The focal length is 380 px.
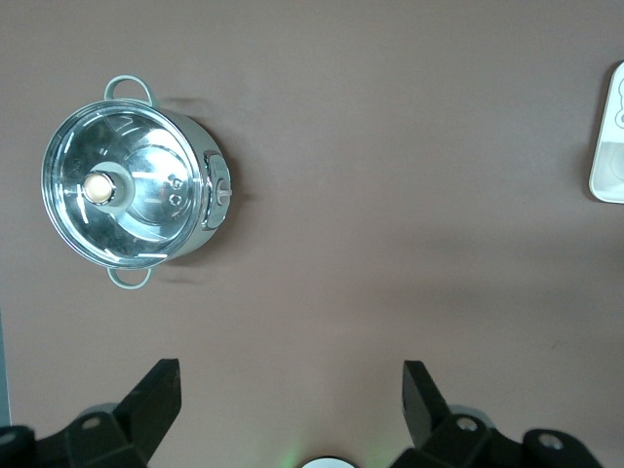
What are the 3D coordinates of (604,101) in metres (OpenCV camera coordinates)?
(0.456, -0.215, 0.591)

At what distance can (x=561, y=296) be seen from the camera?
2.105 feet

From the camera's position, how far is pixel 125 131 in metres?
0.565

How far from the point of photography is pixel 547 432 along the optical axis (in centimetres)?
10.7

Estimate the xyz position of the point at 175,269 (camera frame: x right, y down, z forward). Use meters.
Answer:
(-0.256, 0.057, 0.690)

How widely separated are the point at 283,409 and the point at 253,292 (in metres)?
0.235

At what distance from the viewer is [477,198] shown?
62.8 centimetres

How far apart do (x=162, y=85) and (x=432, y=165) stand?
0.478m

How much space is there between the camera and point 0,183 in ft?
2.272

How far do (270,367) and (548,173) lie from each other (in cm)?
58.7

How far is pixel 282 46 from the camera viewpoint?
618 mm

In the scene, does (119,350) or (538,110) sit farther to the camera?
(119,350)

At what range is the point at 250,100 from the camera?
0.635 m

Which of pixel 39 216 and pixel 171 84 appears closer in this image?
pixel 171 84

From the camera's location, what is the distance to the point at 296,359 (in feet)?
2.286

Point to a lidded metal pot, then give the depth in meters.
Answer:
(133,185), 0.508 meters

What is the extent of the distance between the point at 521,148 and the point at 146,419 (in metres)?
0.658

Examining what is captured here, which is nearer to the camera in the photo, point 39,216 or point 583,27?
point 583,27
